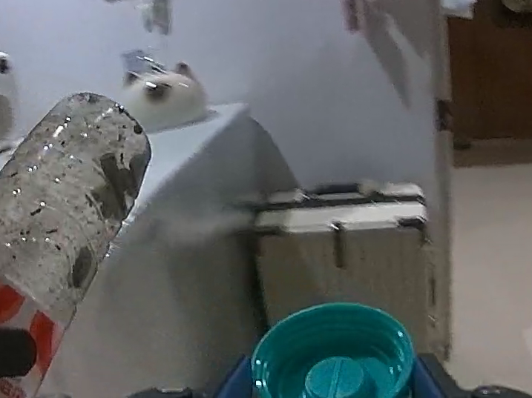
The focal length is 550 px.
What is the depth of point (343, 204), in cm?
114.3
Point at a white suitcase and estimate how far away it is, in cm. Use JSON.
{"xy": [350, 241], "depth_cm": 106.8}
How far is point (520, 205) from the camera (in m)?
2.457
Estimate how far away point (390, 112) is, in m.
1.197
